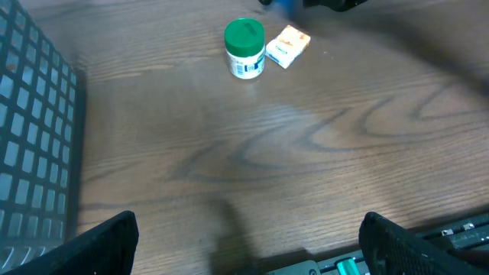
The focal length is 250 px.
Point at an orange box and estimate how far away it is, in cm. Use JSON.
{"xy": [288, 46], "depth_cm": 45.2}
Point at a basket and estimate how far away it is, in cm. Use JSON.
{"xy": [30, 137], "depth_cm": 29.2}
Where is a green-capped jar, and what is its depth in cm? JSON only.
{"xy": [245, 46], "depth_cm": 38.2}
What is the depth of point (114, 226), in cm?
8.2
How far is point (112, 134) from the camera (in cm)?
42.5
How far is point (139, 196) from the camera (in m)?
0.380
